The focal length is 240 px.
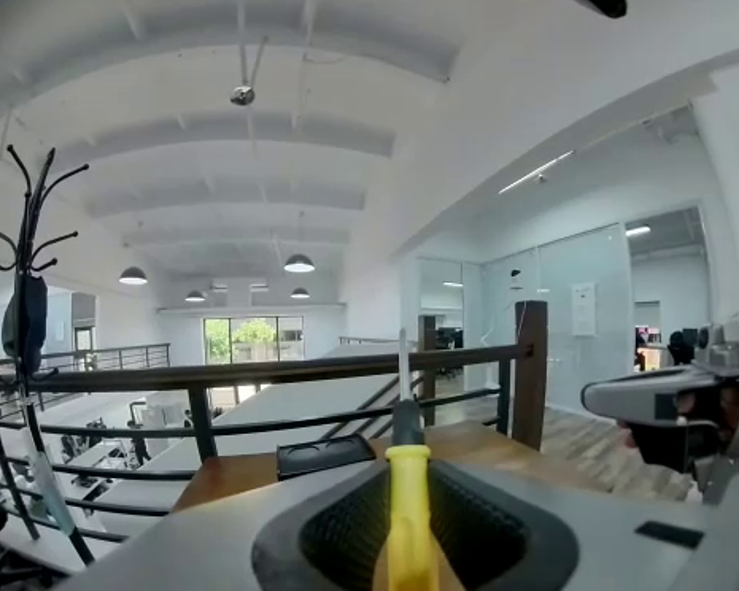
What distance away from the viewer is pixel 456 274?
418.7 centimetres

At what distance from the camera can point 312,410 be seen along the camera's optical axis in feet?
7.220

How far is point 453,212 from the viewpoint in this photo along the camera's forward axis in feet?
6.787

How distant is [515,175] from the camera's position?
1445mm

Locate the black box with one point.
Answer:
(331, 456)

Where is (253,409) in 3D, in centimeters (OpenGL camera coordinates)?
(-115.5, -104.9, -207.6)

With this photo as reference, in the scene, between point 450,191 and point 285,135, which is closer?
point 450,191

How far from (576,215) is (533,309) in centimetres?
222.1

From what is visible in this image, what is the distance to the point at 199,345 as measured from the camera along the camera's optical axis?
5.253 m

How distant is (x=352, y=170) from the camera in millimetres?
3934

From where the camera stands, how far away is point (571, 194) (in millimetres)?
2315

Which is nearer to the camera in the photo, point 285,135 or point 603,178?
point 603,178

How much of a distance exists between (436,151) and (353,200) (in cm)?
268.2

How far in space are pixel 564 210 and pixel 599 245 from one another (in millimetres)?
641

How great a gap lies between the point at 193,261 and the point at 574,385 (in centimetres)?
781.1

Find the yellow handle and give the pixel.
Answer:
(409, 552)

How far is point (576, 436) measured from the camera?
1619mm

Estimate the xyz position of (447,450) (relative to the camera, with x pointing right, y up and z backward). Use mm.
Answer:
(235, -481, -619)

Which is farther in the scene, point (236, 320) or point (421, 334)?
point (236, 320)

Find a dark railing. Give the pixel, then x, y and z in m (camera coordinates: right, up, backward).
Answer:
[220, 383], at (-0.523, -0.281, -0.737)
